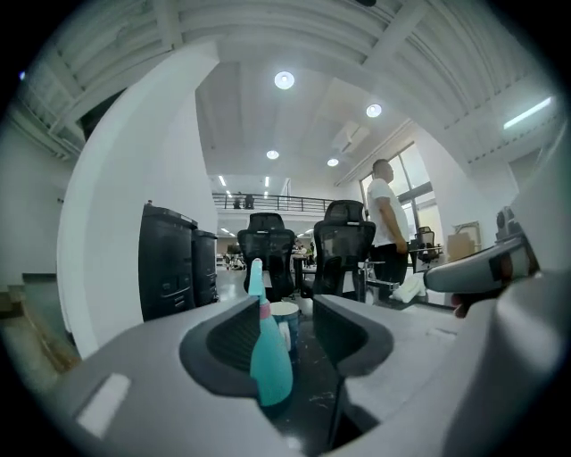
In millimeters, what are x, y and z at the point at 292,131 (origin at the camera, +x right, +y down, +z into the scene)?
(201, -3632, 4366)

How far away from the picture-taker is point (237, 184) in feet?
21.42

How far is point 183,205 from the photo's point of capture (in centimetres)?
177.5

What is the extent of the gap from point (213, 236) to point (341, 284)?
1.60 meters

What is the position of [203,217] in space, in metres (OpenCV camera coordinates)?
(-1.901, -0.271, 2.799)

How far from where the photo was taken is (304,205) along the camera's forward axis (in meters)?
6.80

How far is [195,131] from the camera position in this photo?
2.01 meters

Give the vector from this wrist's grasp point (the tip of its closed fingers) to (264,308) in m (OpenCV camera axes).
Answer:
(-0.036, 0.045, 0.042)

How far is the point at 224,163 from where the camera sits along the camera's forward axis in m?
5.74

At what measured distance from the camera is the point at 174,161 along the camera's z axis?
55.18 inches

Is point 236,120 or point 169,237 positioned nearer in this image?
point 169,237

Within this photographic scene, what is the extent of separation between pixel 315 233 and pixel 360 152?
5.81m

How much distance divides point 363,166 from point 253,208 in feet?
17.62

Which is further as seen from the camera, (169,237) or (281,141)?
(281,141)

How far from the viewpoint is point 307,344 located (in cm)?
26.4

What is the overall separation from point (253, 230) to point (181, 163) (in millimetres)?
1732

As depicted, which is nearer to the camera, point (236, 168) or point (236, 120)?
point (236, 120)

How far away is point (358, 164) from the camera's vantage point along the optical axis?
5.11 meters

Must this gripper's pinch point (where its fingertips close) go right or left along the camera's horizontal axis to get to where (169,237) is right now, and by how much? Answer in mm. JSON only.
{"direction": "left", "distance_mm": 775}

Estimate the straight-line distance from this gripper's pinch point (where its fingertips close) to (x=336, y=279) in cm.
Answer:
99.8

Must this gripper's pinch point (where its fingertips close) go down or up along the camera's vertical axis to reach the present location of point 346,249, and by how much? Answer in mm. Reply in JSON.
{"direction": "down", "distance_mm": 98}

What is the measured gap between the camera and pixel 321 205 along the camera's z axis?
684.9cm

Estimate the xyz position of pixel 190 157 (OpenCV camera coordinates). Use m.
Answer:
(-1.715, -1.278, 1.932)

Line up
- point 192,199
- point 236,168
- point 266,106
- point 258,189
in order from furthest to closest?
point 258,189, point 236,168, point 266,106, point 192,199

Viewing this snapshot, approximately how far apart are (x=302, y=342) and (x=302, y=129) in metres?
5.62

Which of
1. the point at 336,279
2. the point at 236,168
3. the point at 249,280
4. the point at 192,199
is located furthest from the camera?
the point at 236,168

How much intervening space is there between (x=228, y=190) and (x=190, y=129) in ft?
16.95
